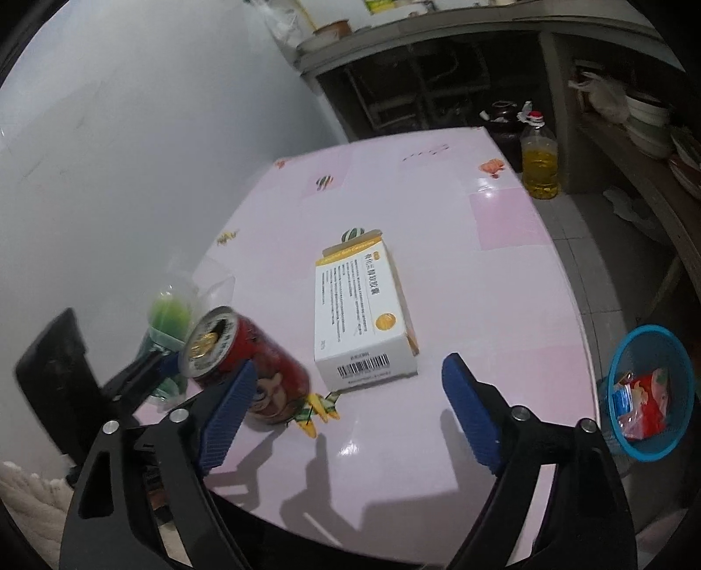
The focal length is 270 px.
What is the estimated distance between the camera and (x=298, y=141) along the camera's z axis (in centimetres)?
90.5

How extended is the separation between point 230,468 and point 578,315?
0.318 m

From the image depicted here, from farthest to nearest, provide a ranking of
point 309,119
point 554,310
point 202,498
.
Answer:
point 309,119, point 554,310, point 202,498

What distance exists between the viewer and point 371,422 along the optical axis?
17.5 cm

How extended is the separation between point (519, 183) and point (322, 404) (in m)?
0.324

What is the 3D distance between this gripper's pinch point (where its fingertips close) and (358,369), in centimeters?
6.2

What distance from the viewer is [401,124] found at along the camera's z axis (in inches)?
54.75

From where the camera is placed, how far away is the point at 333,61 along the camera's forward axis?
839 millimetres

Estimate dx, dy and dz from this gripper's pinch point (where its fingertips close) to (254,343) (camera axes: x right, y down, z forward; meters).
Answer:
(-0.061, -0.002, 0.036)

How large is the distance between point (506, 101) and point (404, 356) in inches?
54.64

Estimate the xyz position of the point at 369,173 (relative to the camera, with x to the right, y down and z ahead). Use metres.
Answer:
(0.036, -0.195, 0.423)

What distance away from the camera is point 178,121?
17.89 inches

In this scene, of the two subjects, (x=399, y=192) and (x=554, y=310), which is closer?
(x=554, y=310)

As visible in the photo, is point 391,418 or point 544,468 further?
point 391,418

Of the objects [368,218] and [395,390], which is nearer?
[395,390]

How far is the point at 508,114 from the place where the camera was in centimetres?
80.1

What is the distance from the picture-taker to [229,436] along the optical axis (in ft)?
0.256

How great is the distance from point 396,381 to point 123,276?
1.622 ft

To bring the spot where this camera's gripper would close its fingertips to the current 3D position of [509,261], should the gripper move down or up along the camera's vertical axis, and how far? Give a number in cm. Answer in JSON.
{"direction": "up", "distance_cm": 6.3}

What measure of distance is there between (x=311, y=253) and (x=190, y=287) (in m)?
0.271

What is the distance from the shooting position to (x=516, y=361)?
0.512 ft

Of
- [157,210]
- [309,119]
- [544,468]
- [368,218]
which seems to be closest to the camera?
[544,468]

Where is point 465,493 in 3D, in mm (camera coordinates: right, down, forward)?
(71, 123, 117)

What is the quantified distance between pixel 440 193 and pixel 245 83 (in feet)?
2.532

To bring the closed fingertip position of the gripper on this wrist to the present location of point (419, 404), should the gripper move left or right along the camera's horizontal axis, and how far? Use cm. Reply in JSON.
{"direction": "right", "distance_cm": 4.9}

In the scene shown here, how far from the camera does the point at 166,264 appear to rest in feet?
1.496

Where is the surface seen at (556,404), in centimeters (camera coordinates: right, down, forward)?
(13.5, 7.4, 12.4)
